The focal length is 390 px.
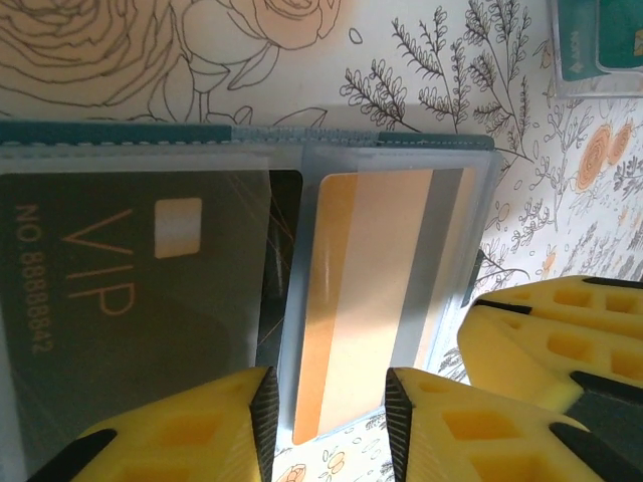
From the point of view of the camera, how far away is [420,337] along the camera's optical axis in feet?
0.457

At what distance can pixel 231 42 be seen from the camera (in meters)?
0.074

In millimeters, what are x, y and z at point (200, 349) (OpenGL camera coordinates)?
(-27, -23, -83)

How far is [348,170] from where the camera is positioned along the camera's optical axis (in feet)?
0.288

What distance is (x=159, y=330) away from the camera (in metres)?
0.075

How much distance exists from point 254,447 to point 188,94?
6.6cm

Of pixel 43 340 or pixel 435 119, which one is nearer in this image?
pixel 43 340

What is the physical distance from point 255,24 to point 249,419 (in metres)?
0.074

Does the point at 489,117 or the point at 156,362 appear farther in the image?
the point at 489,117

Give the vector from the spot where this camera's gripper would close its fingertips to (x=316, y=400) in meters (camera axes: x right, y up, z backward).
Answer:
(-0.004, -0.013, -0.023)

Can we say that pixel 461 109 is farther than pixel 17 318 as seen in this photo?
Yes

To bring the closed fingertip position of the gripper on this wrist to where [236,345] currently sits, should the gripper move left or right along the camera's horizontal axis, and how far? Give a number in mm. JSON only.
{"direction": "left", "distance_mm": 22}

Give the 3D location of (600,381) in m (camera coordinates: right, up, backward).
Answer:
(0.060, -0.031, -0.085)

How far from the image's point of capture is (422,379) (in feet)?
0.266

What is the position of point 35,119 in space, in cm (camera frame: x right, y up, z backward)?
(-4.5, 1.9, -6.0)

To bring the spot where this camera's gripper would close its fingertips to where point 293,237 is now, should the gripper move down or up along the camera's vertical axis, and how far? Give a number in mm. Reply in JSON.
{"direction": "up", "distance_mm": 35}

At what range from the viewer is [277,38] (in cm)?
8.0

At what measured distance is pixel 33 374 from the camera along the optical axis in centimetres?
6.3

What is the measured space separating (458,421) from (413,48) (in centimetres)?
9.1

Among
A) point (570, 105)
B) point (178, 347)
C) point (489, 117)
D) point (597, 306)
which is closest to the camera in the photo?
point (178, 347)

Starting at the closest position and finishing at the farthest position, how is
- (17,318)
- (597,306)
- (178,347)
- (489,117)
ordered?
1. (17,318)
2. (178,347)
3. (597,306)
4. (489,117)

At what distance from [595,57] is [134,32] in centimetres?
16.1

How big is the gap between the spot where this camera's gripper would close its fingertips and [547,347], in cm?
5.5

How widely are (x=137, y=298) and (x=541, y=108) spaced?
16.9 cm

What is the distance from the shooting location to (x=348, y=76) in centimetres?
9.5

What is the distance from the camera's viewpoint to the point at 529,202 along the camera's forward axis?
19.2 centimetres
